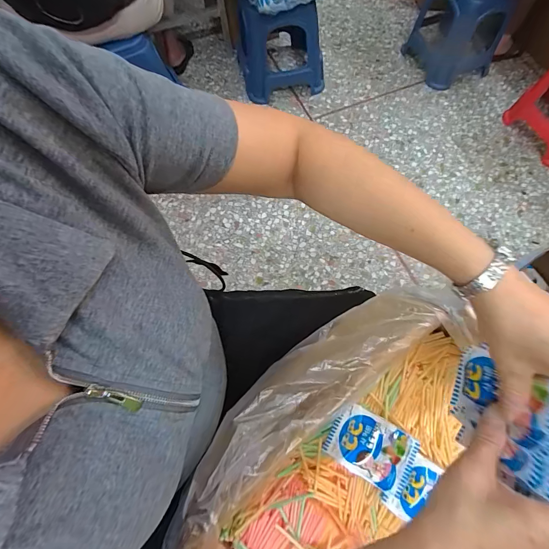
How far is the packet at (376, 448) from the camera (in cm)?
39.8
